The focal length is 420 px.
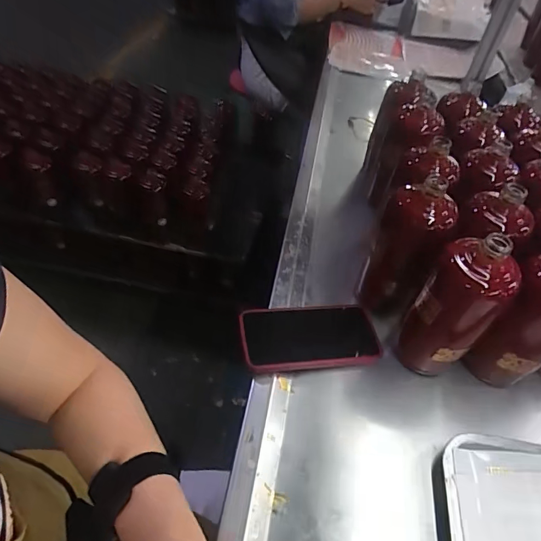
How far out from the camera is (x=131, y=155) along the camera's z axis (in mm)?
1153

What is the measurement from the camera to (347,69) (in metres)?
1.14

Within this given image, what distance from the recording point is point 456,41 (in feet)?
4.29

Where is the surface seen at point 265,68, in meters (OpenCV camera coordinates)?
(-0.016, -0.696, 1.432)

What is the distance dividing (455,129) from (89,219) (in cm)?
95.0

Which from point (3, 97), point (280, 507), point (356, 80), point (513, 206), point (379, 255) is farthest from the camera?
point (3, 97)

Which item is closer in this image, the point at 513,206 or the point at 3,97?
the point at 513,206

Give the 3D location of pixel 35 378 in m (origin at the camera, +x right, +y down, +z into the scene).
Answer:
(-0.171, 0.079, 0.304)

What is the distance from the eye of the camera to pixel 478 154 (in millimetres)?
570

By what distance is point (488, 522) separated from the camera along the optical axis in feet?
1.29

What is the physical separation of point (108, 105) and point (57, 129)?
196mm

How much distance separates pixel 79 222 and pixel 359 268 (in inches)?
34.88

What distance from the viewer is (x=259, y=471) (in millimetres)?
406

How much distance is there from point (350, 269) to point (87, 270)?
97.7cm

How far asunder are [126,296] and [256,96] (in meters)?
0.88

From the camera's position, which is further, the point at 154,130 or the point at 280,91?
the point at 280,91

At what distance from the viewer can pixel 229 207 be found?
1.24 metres

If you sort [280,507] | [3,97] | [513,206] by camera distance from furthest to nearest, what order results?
1. [3,97]
2. [513,206]
3. [280,507]

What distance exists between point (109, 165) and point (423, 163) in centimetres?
87.5

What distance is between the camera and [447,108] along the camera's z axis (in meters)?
0.70

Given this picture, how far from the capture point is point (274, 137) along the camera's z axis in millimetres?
1389

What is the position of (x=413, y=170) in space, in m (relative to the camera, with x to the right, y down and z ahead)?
(0.186, -0.131, 0.542)

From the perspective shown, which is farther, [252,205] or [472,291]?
[252,205]
